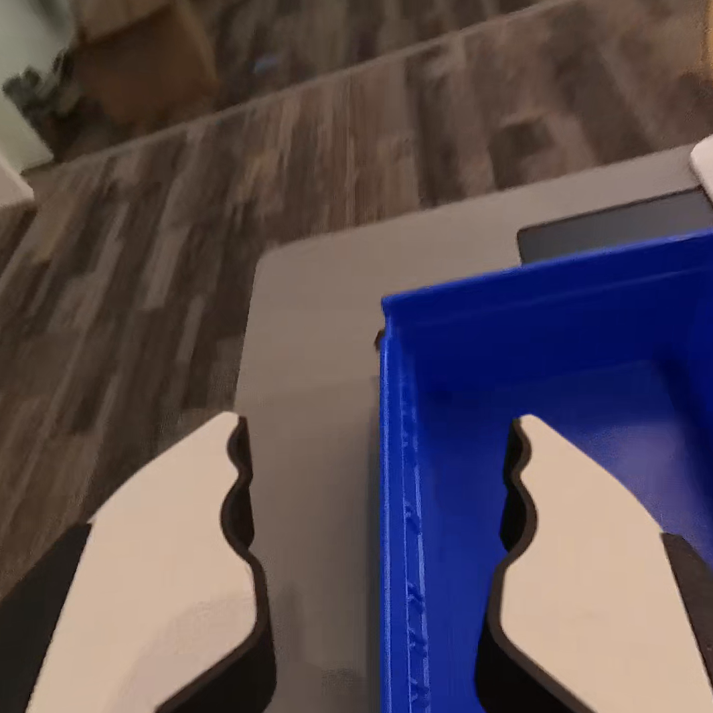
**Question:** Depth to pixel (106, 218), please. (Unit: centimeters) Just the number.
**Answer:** 253.6

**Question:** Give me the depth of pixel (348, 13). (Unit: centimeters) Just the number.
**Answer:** 316.7

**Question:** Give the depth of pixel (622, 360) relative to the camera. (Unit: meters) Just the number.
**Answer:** 0.392

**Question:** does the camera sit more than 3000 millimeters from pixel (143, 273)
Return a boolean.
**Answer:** False

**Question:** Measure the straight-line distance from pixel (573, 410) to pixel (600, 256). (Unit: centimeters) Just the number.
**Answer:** 10.9

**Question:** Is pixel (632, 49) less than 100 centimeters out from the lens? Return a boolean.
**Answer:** False

